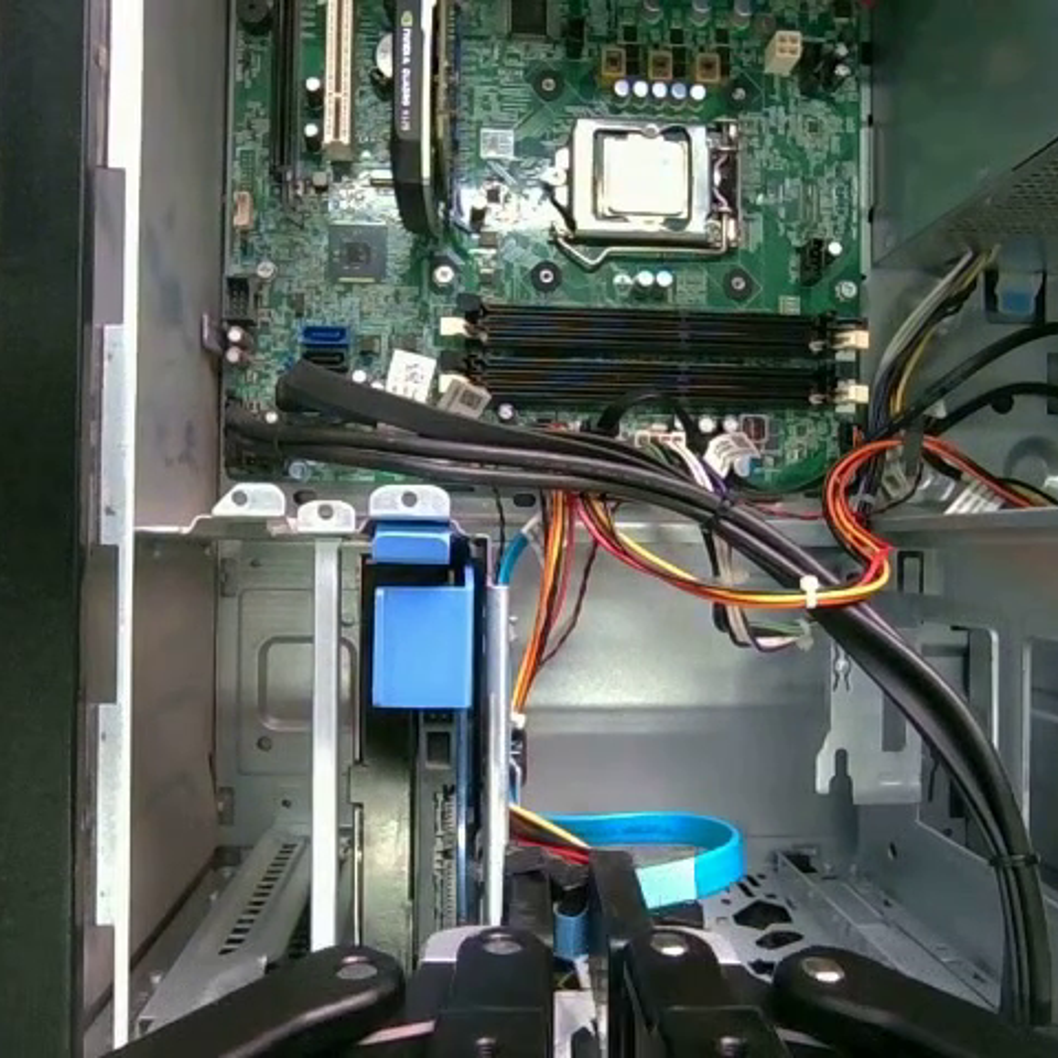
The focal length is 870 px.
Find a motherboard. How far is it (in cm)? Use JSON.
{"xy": [510, 210], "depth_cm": 33.2}
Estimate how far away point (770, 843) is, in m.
0.351
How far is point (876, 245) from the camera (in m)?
0.348
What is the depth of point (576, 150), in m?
0.329
